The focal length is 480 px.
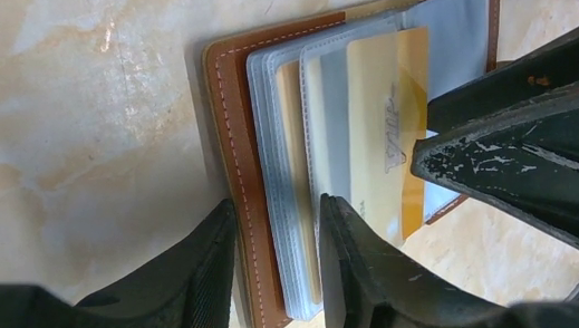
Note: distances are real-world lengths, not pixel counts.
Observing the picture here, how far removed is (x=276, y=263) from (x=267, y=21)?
7.9 cm

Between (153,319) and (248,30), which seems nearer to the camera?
(153,319)

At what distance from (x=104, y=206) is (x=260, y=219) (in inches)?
1.84

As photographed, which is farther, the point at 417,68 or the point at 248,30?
the point at 417,68

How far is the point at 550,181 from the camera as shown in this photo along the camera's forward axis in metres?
0.15

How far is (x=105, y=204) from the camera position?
5.00 inches

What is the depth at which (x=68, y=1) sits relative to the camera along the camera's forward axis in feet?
0.36

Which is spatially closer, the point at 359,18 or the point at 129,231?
the point at 129,231

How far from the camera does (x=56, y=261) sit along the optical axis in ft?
0.40

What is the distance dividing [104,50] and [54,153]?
0.092 ft

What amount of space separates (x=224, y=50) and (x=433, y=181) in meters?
0.09

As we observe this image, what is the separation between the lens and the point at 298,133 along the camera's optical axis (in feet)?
0.48

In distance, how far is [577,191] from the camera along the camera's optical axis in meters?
0.15

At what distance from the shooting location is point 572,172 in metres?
0.15

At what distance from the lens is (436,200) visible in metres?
0.22

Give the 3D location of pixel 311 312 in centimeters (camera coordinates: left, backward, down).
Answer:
(-0.8, -17.0, 5.2)

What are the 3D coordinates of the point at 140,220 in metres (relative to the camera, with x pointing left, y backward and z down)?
(0.042, -0.135, 0.016)
